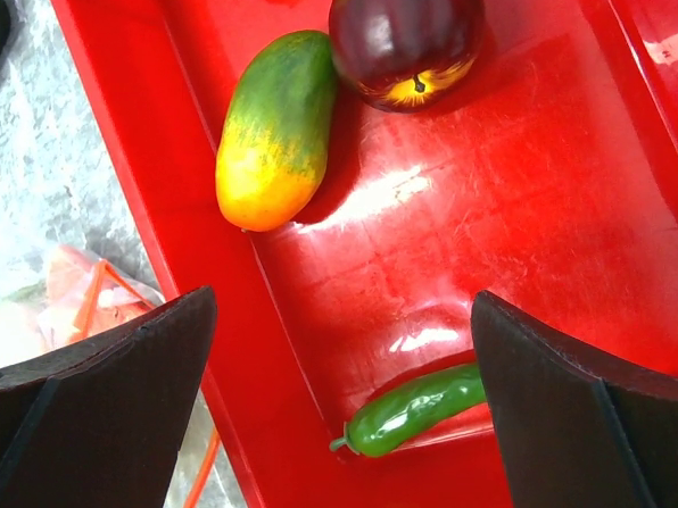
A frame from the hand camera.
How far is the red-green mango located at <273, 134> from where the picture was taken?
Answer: Approximately 24.1 cm
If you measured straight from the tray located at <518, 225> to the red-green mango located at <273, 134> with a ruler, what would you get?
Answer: Approximately 14.2 cm
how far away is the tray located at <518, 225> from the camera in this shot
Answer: Approximately 24.2 cm
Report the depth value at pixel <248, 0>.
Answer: Approximately 29.7 cm
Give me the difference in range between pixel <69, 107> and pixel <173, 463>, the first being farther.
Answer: Approximately 27.1 cm
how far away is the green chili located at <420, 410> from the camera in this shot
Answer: Approximately 25.5 cm
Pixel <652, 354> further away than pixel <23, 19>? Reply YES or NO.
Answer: NO
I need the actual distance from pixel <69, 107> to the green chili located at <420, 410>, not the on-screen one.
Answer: Approximately 38.2 cm
